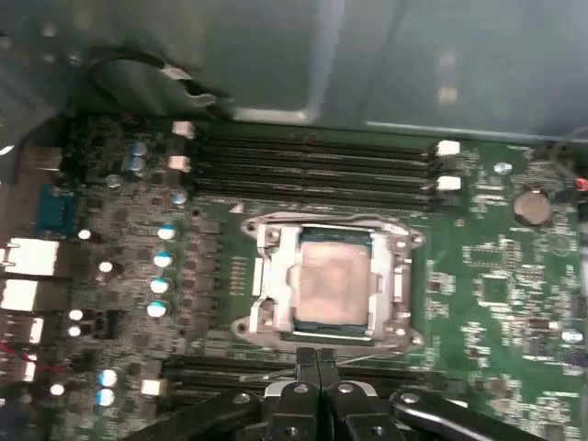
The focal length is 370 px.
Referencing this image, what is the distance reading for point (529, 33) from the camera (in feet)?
0.442

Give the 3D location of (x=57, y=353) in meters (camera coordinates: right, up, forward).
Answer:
(-0.125, -0.069, 0.192)

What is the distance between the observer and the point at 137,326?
0.196 m

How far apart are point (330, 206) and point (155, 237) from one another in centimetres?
10.0

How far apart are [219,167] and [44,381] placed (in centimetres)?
14.6

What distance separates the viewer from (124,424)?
0.187 m

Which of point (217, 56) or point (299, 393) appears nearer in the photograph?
point (299, 393)

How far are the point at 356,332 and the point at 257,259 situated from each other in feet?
0.217

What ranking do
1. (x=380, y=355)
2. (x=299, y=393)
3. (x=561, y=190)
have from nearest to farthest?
(x=299, y=393)
(x=380, y=355)
(x=561, y=190)

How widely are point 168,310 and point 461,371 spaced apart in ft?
0.532

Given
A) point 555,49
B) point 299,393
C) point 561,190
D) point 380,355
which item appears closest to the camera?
point 299,393

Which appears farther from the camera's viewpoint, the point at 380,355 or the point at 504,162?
the point at 504,162

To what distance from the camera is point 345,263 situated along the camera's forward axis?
0.199 m

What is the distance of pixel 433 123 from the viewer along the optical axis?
210mm

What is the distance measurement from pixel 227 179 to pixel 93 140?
84mm

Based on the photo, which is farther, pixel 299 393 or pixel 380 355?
pixel 380 355

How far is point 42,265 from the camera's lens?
0.184 meters

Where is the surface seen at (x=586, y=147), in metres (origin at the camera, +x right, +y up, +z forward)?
(0.178, 0.047, 0.217)

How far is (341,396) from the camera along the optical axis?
0.106 metres

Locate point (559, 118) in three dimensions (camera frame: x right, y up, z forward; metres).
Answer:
(0.143, 0.057, 0.192)

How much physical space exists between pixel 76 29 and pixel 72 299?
0.135 meters

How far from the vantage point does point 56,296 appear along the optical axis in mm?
191

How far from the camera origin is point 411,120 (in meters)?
0.207
